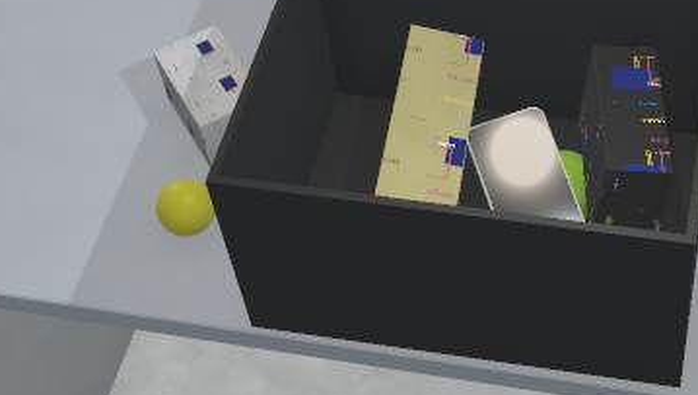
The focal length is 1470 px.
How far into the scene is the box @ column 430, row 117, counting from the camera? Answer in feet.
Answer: 4.3 ft.
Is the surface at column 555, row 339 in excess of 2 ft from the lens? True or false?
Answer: True.
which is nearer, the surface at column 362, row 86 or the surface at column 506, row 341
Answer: The surface at column 506, row 341.
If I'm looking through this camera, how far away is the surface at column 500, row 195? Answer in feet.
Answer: 4.3 ft.
